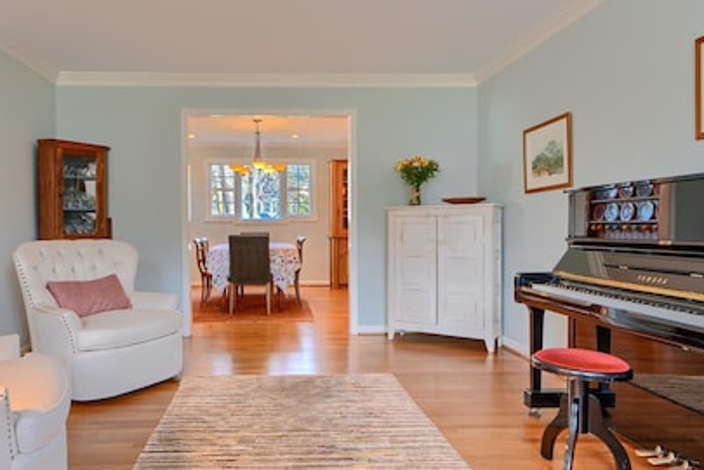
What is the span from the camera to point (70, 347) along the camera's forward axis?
9.04ft

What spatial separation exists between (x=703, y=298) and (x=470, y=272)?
7.62ft

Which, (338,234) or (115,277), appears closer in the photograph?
(115,277)

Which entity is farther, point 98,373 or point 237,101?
point 237,101

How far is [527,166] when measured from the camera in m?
4.02

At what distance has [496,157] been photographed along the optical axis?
4551 mm

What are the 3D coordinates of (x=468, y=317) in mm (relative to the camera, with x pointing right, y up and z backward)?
(919, -662, -4343)

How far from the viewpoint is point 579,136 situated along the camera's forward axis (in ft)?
11.1

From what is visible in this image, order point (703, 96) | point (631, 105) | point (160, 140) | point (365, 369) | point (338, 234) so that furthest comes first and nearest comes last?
point (338, 234), point (160, 140), point (365, 369), point (631, 105), point (703, 96)

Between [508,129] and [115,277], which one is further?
[508,129]

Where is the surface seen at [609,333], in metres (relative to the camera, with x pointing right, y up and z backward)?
(1.24, -0.47, -2.71)

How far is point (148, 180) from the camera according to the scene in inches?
174

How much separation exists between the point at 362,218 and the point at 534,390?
7.37 feet

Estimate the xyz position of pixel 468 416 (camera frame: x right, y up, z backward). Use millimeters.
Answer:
(612, -984, -2937)

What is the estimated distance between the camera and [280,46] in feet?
12.2

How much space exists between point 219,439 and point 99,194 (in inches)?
108

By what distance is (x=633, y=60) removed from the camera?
291cm

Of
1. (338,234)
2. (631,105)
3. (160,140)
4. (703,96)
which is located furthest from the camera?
(338,234)

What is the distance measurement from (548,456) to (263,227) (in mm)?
6336

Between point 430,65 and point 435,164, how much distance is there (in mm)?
876

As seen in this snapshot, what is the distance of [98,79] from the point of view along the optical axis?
4218 millimetres

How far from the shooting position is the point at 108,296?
324cm

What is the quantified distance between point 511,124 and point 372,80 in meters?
1.27
